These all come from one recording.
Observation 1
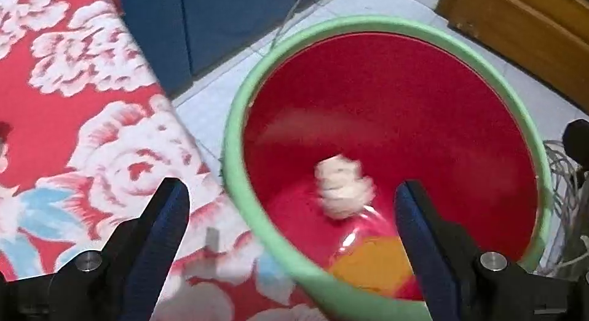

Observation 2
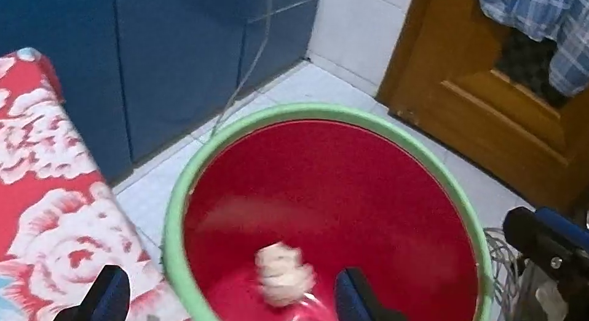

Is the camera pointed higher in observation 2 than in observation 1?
Yes.
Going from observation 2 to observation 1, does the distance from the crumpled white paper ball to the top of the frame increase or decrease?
Decrease.
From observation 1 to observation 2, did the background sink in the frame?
Yes.
